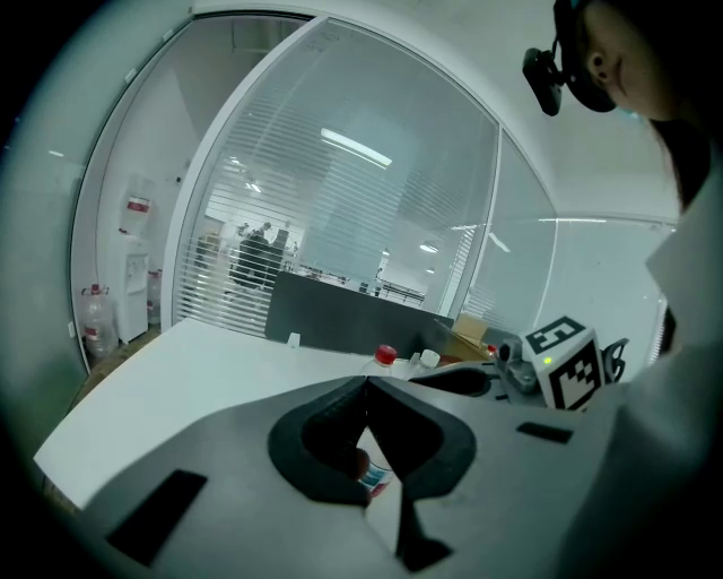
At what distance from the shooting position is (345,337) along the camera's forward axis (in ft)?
2.02

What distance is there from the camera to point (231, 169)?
0.42 m

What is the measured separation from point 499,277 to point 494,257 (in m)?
0.16

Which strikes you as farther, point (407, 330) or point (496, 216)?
point (496, 216)

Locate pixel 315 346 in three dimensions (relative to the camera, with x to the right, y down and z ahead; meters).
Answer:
(-0.176, 0.206, 0.587)

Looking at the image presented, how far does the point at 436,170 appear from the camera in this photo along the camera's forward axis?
653mm

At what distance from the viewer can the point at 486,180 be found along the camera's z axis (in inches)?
29.78

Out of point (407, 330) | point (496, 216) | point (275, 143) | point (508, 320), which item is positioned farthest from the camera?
point (508, 320)

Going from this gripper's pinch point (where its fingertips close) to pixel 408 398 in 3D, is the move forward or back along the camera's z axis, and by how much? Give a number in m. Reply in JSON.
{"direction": "back", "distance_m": 0.035}

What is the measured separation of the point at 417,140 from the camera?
593 millimetres

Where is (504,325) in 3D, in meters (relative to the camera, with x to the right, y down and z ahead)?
(1.044, 0.263, 1.047)

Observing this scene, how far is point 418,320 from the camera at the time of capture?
0.71 meters

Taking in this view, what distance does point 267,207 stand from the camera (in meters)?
0.50

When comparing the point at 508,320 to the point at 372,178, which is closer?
the point at 372,178

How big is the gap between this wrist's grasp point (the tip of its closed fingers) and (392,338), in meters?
0.61

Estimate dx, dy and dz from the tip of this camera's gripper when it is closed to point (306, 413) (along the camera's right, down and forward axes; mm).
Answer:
(-31, -4, -53)

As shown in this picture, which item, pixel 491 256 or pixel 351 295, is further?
pixel 491 256

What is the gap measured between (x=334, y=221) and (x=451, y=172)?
625 millimetres

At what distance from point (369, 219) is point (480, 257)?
0.63 metres

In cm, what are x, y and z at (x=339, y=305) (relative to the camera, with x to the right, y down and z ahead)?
(-8.6, 5.6, 58.4)

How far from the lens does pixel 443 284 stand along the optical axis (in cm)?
80.2

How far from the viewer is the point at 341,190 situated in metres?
0.57

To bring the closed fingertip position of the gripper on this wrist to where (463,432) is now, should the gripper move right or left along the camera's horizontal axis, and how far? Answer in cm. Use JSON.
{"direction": "right", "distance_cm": 2.5}

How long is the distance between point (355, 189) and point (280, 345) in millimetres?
623

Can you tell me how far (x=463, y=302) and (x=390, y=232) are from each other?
53.3cm

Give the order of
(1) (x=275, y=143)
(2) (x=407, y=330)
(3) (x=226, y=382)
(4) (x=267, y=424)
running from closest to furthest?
(4) (x=267, y=424) < (3) (x=226, y=382) < (1) (x=275, y=143) < (2) (x=407, y=330)

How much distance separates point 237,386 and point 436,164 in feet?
3.50
